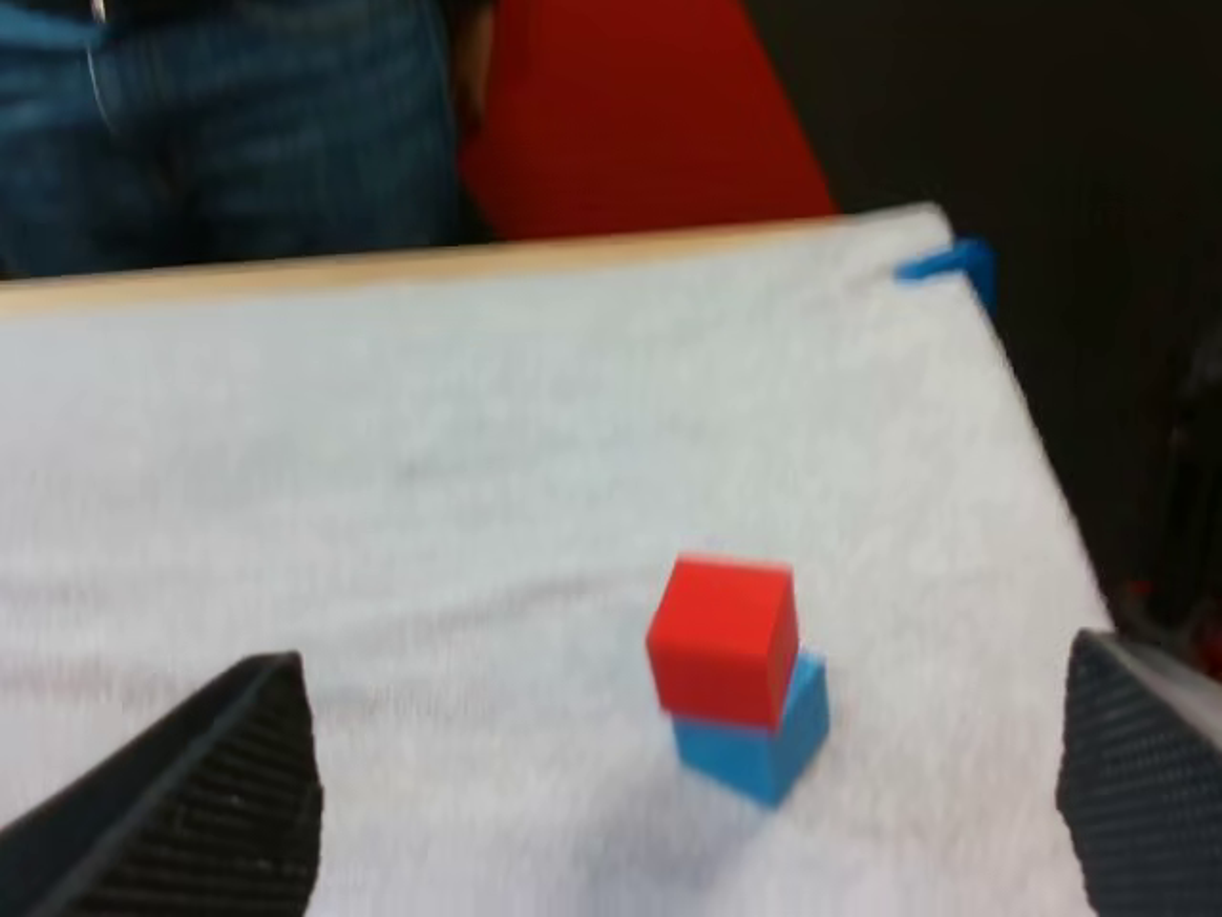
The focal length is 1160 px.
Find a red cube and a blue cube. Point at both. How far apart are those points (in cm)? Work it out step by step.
Red cube: at (722, 631), depth ≈ 36.2 cm
Blue cube: at (757, 763), depth ≈ 38.5 cm
Offset in the image plane ≈ 4.8 cm
Depth offset = 38.5 - 36.2 = 2.3 cm
Straight-line distance = sqrt(offset in the image plane^2 + depth offset^2) = sqrt(4.8^2 + 2.3^2) = 5.3 cm
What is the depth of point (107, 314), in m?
0.707
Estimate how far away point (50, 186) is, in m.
0.772
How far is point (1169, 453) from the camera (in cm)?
82.2
